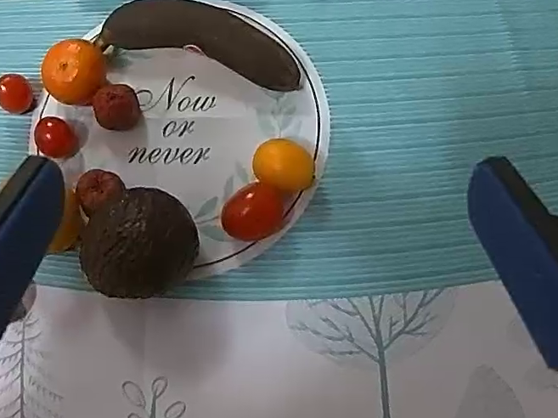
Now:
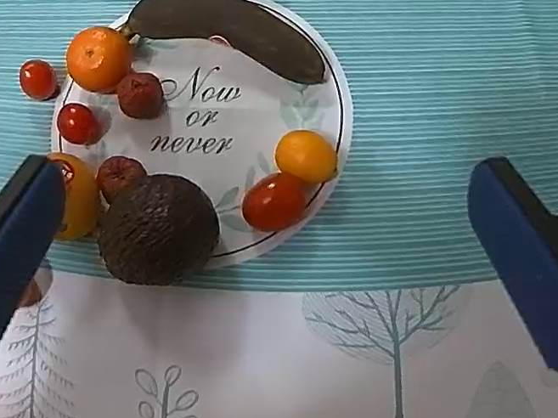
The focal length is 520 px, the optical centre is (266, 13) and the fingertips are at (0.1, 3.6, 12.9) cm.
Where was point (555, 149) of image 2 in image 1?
[537, 149]
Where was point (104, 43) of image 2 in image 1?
[78, 55]
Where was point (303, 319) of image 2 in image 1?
[287, 328]
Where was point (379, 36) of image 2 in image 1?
[355, 40]
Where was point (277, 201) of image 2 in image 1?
[256, 211]
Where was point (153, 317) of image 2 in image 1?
[137, 329]
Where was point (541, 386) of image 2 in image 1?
[530, 389]
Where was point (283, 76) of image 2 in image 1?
[258, 83]
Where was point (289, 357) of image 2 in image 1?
[275, 365]
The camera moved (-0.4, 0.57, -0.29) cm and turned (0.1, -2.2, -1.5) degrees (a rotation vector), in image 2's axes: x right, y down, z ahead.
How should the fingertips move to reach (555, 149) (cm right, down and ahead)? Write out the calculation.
In image 1: (537, 149)
Lens distortion: significant, but it mostly cancels in the depth
Without the rotation = (537, 149) rotated by (-0.1, 2.2, 1.5) degrees = (559, 160)
Disparity in y = 160 - 149 = 11 px
Pixels from centre = 160 - 13 = 147 px
Depth = (focal length · move down - pixels from centre · move ahead) / disparity = (520 · 0.57 - 147 · (-0.29)) / 11 = (296.4 - (-42.63)) / 11 = 339.03 / 11 = 30.8 cm
Right of the camera ≈ 19.8 cm
Down from the camera ≈ 9.3 cm
Offset = (right, down, depth) - fingertips = (19.8, 9.3, 30.8) - (0.1, 3.6, 12.9) = (19.7, 5.7, 17.9) cm
Between the fingers? no
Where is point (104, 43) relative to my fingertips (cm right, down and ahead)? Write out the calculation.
In image 1: (78, 55)
Lens distortion: small
Without the rotation = (78, 55) rotated by (-0.1, 2.2, 1.5) degrees = (99, 51)
Disparity in y = 51 - 43 = 8 px, too small to triangulate
Depth by eye ≈ 33.2 cm
Right of the camera ≈ -10.8 cm
Down from the camera ≈ 2.0 cm
Offset = (right, down, depth) - fingertips = (-10.8, 2.0, 33.2) - (0.1, 3.6, 12.9) = (-10.9, -1.6, 20.3) cm
Between the fingers? no
